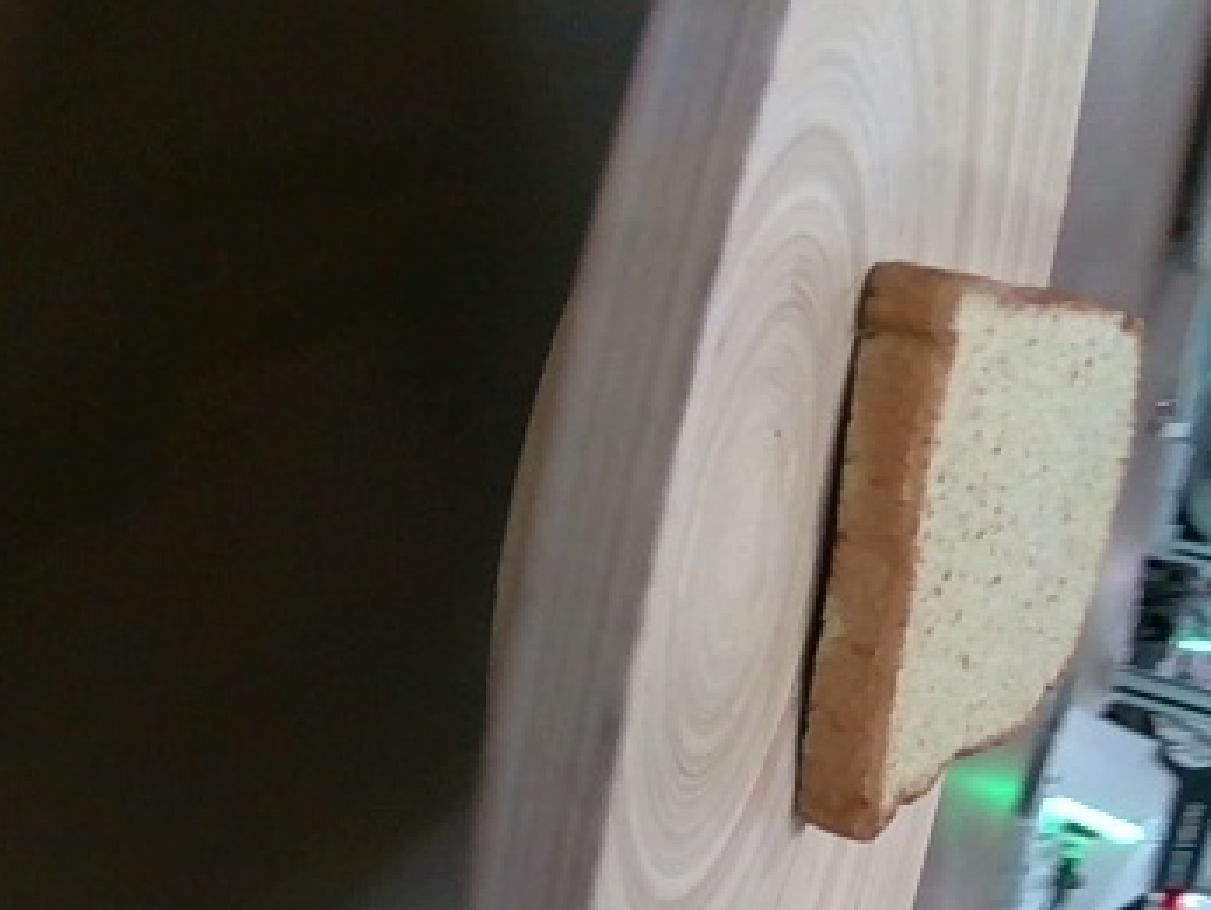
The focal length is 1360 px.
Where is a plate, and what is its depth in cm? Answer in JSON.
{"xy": [873, 246], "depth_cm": 22.0}
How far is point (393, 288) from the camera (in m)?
0.190
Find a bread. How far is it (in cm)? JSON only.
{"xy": [999, 537], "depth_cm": 26.0}
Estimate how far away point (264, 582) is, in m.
0.180
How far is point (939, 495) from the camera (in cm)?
23.4
